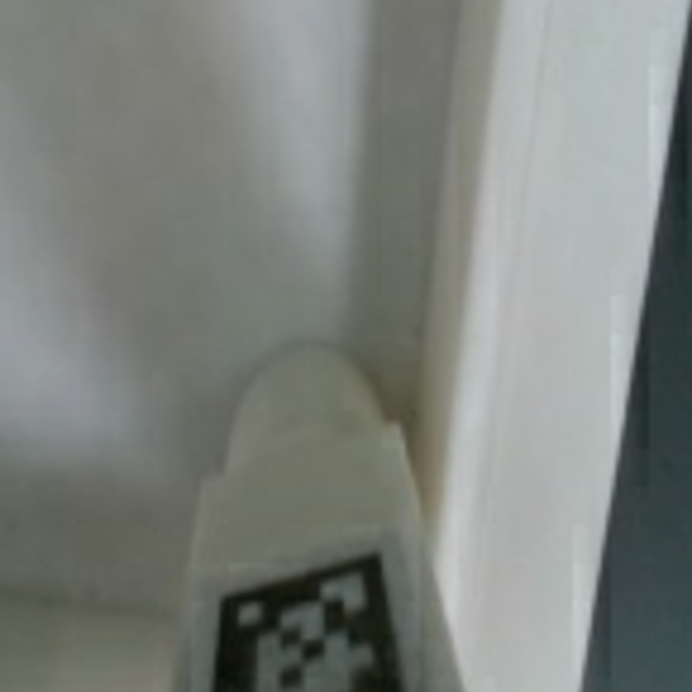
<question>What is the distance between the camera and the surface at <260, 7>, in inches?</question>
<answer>5.4 in.</answer>
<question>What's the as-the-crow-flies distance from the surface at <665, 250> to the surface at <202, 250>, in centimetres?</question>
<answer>8.9 cm.</answer>
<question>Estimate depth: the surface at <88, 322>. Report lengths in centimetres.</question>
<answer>14.0 cm.</answer>
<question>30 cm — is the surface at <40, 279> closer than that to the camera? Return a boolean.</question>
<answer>True</answer>
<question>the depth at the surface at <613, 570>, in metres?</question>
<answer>0.160 m.</answer>
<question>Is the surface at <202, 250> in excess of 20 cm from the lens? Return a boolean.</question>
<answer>False</answer>
